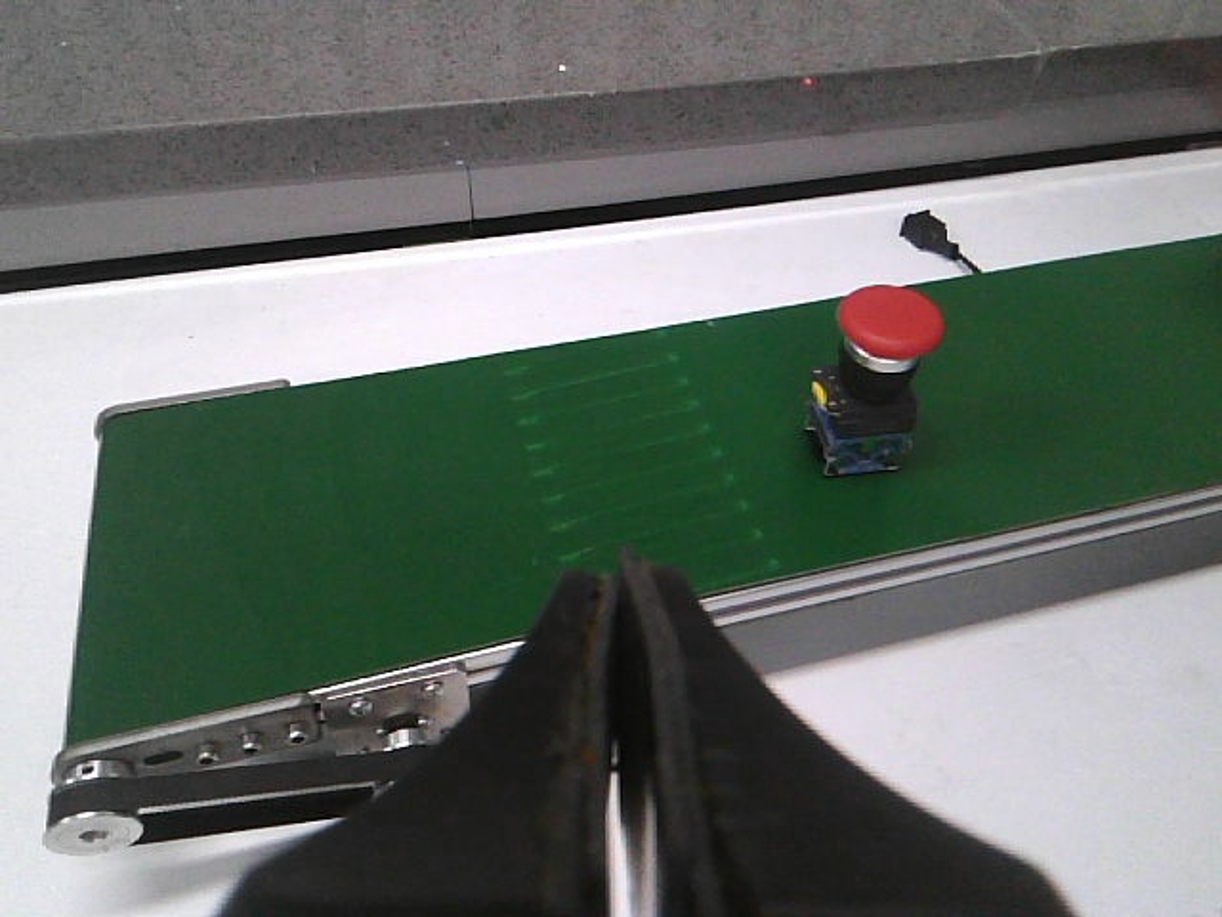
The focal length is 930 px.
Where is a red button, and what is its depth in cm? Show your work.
Position in the image: (892, 323)
Edges: (839, 321), (944, 321)
Span in pixels = 944 - 839 = 105 px
Real span: about 3.7 cm
Distance from the camera = focal length * real span / span in pixels = 930 * 3.7 / 105 = 32.8 cm
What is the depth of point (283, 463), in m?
0.38
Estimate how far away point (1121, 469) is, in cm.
39.1
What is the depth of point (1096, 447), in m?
0.40
